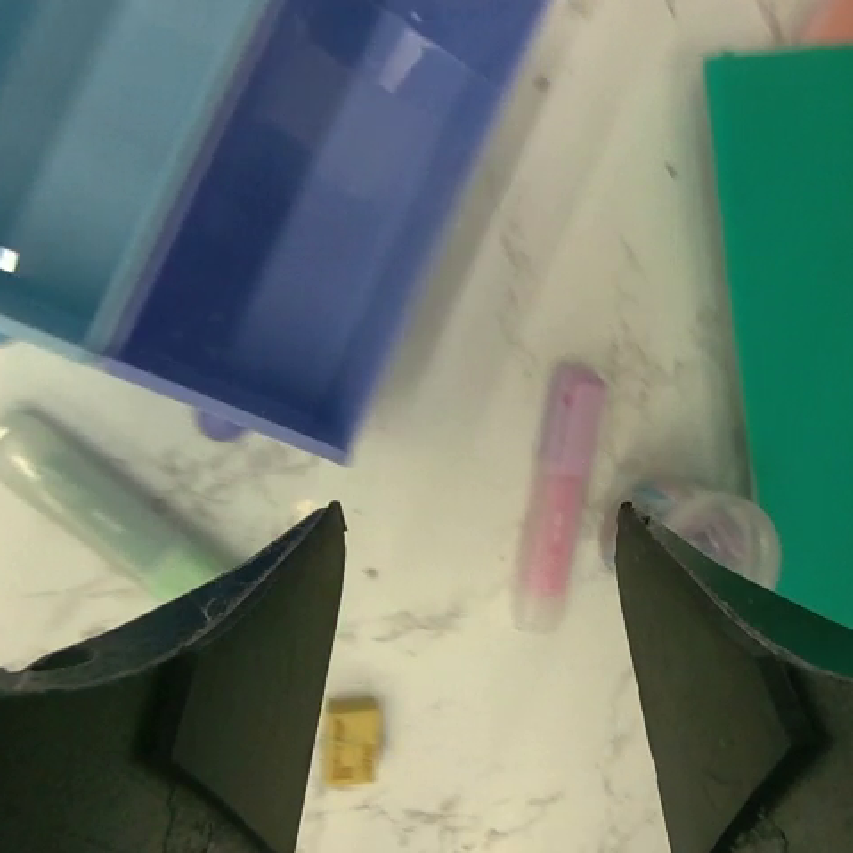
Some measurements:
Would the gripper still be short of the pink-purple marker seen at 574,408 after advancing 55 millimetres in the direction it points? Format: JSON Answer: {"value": true}
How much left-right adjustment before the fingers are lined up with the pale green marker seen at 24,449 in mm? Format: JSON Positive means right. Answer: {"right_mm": -166}
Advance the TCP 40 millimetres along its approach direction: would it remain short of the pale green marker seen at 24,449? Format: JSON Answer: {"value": true}
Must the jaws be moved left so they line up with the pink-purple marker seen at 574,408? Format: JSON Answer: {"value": false}
